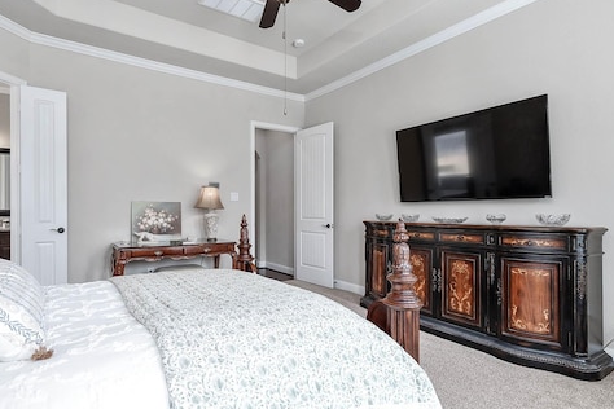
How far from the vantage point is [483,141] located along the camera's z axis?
3419 mm

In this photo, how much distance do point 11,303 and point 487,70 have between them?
3855mm

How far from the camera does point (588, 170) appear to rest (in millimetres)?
2907

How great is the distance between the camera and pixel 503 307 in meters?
2.92

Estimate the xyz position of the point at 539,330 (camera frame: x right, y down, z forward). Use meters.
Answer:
(1.64, 0.90, 2.74)

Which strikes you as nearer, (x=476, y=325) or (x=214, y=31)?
(x=476, y=325)

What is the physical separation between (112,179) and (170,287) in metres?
2.68

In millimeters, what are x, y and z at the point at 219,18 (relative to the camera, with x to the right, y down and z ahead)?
(-960, -2010, 3939)

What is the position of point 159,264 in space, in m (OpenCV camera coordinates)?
(-1.77, 0.72, 4.27)

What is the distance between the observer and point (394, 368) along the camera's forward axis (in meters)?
1.46

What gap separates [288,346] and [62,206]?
331cm

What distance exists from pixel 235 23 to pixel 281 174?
2.82m

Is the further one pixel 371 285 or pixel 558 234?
pixel 371 285

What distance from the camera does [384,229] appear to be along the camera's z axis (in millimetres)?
3974

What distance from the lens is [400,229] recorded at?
1874mm

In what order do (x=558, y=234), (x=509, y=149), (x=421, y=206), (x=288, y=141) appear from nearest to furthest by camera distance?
(x=558, y=234), (x=509, y=149), (x=421, y=206), (x=288, y=141)

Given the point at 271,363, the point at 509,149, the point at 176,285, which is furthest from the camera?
the point at 509,149

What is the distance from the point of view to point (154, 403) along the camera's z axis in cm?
100

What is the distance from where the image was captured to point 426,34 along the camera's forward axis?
3.83 m

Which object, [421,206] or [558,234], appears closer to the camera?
[558,234]

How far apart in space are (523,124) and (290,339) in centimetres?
283

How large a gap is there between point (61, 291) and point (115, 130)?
270 cm

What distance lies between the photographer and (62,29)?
348 cm
